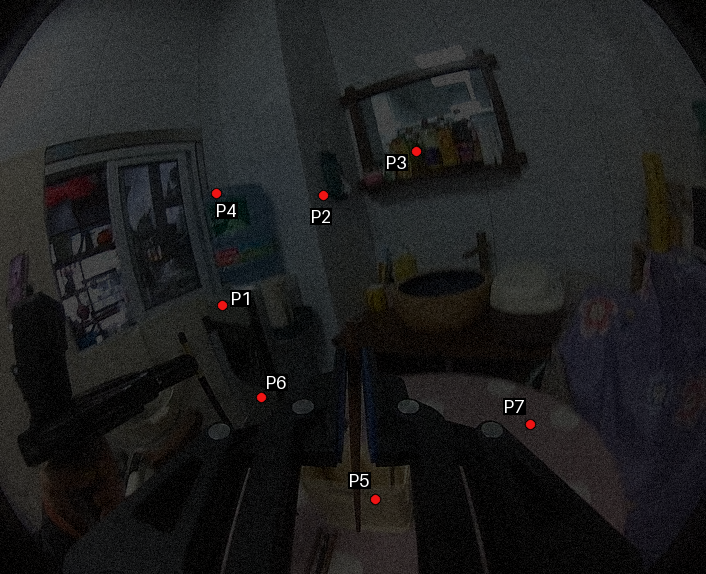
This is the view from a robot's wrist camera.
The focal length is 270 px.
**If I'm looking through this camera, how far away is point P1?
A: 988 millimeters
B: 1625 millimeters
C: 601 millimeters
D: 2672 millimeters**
A

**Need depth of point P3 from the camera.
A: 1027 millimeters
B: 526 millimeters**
A

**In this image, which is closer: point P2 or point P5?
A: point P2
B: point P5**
B

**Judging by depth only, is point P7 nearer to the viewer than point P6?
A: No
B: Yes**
B

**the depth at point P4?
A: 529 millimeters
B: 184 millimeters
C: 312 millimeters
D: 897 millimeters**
D

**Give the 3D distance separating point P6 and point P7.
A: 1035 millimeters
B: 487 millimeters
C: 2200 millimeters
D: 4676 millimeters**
A

